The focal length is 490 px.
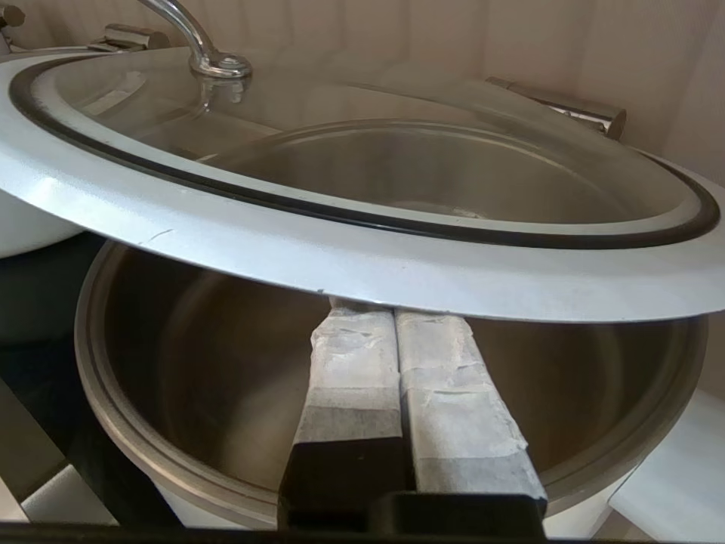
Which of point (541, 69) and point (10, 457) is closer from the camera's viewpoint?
point (10, 457)

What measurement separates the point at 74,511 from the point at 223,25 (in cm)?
49.6

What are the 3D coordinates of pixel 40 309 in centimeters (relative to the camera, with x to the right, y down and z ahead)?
(-27.0, 3.1, 39.5)

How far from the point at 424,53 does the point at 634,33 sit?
0.161 metres

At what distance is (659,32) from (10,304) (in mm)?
528

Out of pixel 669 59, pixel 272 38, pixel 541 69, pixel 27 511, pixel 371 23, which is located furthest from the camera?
pixel 272 38

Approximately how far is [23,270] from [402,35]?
0.402 meters

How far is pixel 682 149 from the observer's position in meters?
0.337

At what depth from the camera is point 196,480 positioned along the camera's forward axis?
15.8 cm

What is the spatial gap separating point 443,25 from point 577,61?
109 mm

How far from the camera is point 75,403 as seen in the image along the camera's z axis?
0.324 metres

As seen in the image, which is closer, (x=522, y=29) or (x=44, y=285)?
(x=522, y=29)

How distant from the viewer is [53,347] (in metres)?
0.362

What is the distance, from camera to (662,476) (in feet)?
0.632

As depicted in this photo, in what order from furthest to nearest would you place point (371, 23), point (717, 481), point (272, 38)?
point (272, 38)
point (371, 23)
point (717, 481)

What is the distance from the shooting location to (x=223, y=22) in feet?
1.767

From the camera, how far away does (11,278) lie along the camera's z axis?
426 mm

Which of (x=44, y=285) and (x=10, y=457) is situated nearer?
(x=10, y=457)

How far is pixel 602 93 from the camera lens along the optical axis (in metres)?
0.348

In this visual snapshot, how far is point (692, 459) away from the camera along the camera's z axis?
194 millimetres

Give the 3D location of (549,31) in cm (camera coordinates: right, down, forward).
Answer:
(13.3, -17.1, 34.7)

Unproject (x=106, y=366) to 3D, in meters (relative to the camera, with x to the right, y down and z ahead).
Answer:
(-0.116, 0.043, 0.214)

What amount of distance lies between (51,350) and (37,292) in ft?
0.263
